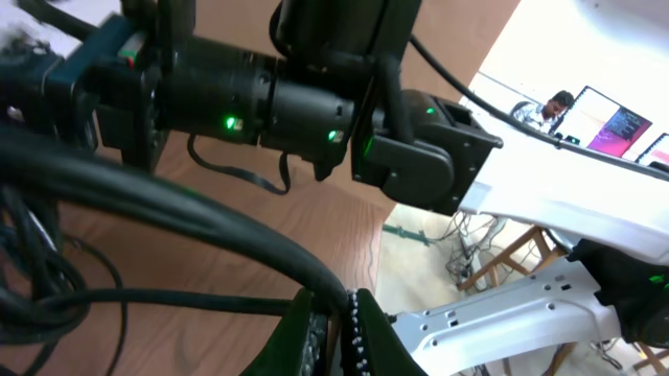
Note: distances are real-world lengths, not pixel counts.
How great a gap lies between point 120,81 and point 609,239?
0.315 meters

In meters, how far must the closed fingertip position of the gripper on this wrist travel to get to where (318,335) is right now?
0.019

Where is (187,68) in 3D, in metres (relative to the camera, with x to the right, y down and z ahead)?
(-0.077, -0.062, 0.173)

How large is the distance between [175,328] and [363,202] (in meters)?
0.569

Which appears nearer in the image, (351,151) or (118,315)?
(351,151)

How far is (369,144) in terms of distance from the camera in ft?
0.605

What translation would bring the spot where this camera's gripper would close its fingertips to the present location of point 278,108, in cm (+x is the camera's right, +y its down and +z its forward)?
(-3.1, -7.8, 9.0)

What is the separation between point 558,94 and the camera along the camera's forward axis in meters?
3.358

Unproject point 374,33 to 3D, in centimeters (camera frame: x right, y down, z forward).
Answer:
(2.0, -8.0, 17.5)

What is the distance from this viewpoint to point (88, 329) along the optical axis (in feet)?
1.313

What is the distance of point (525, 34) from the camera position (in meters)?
3.246

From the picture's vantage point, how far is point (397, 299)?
1.974 meters

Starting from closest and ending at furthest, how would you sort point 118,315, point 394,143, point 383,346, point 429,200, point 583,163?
point 383,346 → point 394,143 → point 429,200 → point 583,163 → point 118,315

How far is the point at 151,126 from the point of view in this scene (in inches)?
6.59

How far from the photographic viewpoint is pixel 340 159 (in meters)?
0.209

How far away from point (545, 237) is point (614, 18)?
2.608 meters

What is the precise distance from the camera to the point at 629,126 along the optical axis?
215.8cm

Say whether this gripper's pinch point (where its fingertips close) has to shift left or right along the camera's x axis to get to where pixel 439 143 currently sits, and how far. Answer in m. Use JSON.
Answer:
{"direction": "right", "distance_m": 0.060}

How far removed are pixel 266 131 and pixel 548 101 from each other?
3966 mm

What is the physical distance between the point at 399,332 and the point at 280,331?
0.314 metres

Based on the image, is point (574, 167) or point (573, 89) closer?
point (574, 167)

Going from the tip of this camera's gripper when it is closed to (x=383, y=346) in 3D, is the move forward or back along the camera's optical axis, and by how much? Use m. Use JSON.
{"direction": "back", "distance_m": 0.030}

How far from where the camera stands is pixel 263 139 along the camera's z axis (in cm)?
19.7

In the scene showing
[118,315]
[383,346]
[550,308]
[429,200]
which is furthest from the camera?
[118,315]

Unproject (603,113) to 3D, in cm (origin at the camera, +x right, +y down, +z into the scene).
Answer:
(171.9, -48.4, 216.5)

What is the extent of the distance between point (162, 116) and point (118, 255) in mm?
409
